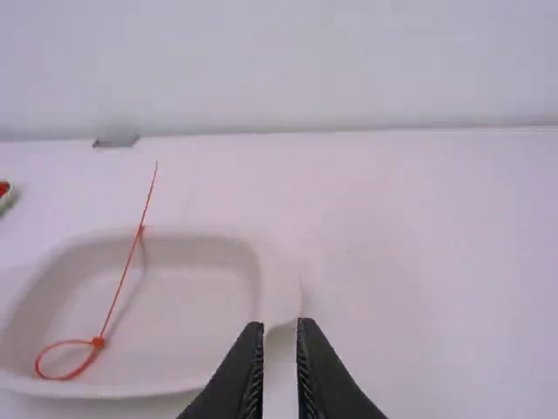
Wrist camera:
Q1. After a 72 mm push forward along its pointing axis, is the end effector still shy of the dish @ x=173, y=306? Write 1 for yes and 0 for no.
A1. 1

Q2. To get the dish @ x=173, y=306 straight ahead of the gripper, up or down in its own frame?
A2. down

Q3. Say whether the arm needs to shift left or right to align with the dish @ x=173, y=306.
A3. left

